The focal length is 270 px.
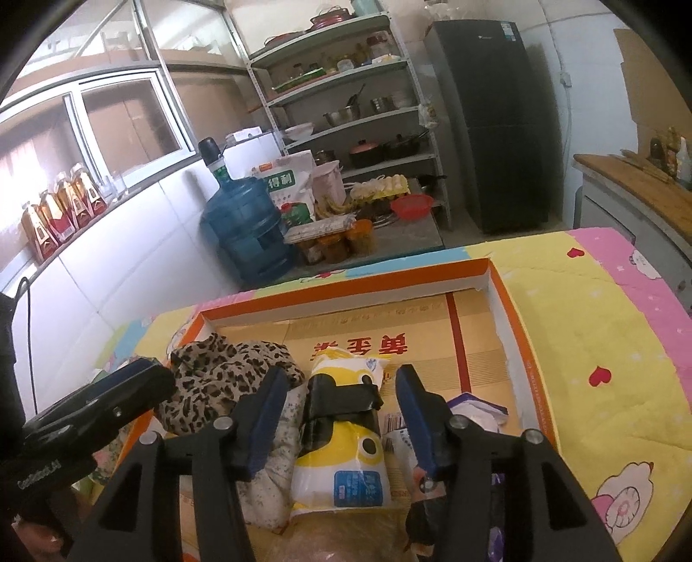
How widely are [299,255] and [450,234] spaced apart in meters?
1.211

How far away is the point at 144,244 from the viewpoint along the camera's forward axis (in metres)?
0.623

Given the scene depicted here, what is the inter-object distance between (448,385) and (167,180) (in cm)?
100.1

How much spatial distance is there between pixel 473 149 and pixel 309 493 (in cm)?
171.5

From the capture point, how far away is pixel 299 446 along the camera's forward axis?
12.2 centimetres

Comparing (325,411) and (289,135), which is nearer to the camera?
(325,411)

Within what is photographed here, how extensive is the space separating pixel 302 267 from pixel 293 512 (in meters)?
0.922

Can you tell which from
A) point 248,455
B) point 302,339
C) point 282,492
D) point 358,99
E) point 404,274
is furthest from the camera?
point 358,99

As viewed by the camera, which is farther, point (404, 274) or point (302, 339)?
point (302, 339)

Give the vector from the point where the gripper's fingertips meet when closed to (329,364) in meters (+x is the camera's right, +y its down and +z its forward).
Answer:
(-0.009, 0.000, 0.026)

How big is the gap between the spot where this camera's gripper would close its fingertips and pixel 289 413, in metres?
0.042

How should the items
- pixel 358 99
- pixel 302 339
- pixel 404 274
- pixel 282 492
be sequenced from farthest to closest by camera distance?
pixel 358 99
pixel 302 339
pixel 404 274
pixel 282 492

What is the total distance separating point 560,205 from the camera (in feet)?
4.405

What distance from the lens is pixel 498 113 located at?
3.461 feet

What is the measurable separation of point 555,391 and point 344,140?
6.788 feet

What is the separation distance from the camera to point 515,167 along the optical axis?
124.9 centimetres

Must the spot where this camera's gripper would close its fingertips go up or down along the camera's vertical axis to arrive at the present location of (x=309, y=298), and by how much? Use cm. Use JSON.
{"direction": "up", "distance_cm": 4.0}

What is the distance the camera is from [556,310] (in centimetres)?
15.5

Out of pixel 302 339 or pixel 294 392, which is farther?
pixel 302 339

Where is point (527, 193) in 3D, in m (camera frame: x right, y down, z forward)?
(1.225, -0.724, 1.338)

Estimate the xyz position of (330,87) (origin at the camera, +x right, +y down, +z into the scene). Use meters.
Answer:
(-0.091, -1.559, 1.462)

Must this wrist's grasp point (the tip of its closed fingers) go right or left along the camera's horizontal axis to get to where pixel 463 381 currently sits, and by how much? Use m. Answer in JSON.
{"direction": "right", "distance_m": 0.074}

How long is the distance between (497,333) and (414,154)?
1771mm

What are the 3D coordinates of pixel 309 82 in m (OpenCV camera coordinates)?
(-0.220, -1.415, 1.264)

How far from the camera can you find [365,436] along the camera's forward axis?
0.114m

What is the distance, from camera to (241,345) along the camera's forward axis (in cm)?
16.7

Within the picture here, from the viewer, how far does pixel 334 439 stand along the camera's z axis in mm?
112
